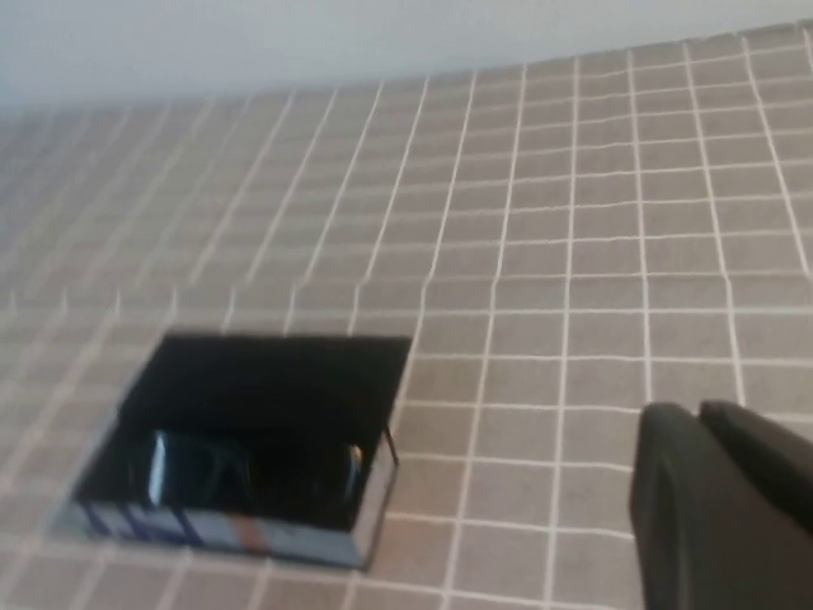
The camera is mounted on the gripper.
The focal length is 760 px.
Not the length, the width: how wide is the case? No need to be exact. 17 centimeters.
